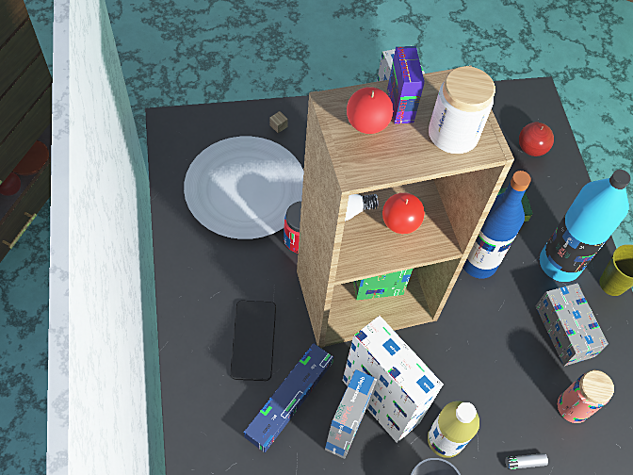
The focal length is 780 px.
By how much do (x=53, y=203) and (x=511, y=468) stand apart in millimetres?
893

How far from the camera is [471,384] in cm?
142.0

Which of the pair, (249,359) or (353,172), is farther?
(249,359)

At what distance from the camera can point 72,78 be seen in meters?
0.99

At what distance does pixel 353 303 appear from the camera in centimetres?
147.6

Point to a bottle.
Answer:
[586,227]

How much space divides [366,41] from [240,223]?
4.966 ft

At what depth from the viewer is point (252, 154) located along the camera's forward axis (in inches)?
64.28

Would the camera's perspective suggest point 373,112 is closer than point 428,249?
Yes

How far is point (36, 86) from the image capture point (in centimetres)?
227.7

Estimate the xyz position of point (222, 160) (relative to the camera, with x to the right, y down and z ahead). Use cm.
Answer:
(-19.5, -16.0, 162.1)

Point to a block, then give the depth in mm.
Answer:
(278, 122), 1654 mm

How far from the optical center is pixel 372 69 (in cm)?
279.1

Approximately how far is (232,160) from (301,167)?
147mm

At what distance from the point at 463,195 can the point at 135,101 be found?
1747mm

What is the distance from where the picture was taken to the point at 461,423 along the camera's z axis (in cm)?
123.4

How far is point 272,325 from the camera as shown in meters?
1.45

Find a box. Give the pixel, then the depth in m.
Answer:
(288, 398), 1.352 m

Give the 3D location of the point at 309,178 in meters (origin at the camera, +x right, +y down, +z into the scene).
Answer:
(-0.011, -0.089, 1.175)
